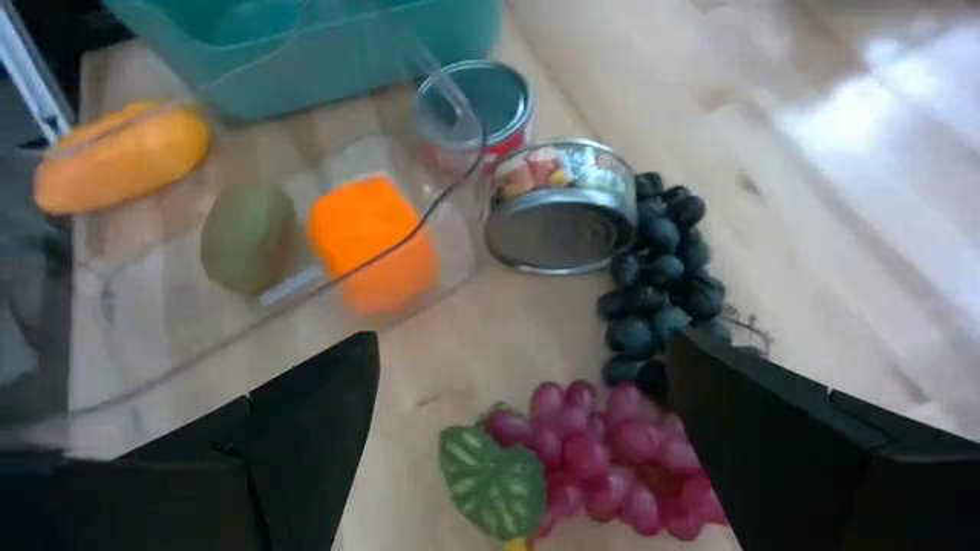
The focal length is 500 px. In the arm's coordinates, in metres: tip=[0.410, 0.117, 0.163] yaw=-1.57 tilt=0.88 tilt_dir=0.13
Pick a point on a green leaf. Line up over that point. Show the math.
Green leaf: at (496, 482)
Spot straight below the gripper: (555, 454)
Error right in the picture ~ -0.025 m
Error up in the picture ~ -0.012 m
Picture right, in the arm's axes = (cos(yaw), sin(yaw)) = (cos(-1.57), sin(-1.57)) = (0.001, -1.000)
Picture up, in the arm's axes = (-sin(yaw), cos(yaw)) = (1.000, 0.001)
Move = error right * picture right + error up * picture up = -0.025 * (0.001, -1.000) + (-0.012) * (1.000, 0.001) = (-0.012, 0.025) m
Goal = tip + move = (0.410, 0.117) + (-0.012, 0.025) = (0.398, 0.142) m
Distance to move = sqrt((-0.012)**2 + 0.025**2) = 0.028 m
Lined up to begin with (within 0.02 m)? 0.028 >= 0.02, so no
